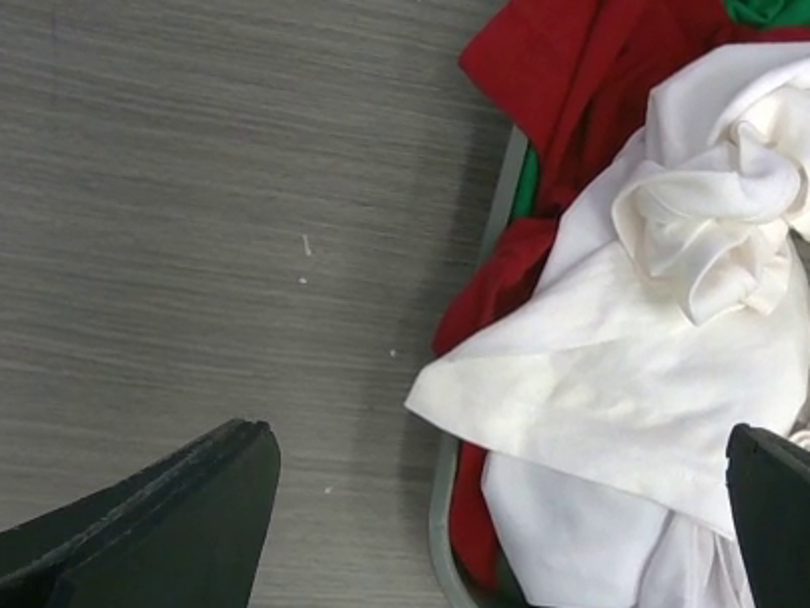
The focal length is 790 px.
Which side should I shove the red garment at (624, 7) from, left or right, so it slides out of the frame across the more distant side edge?
Right
If the green garment at (780, 1) were shoved to the left across the picture, would it head toward the edge or the middle?
The middle
To move the red garment at (624, 7) to the centre of the picture, should it be slid left or right?
Left
Scanning the photo from its right edge to its left, does the centre come after or before the green garment at (780, 1)?
After
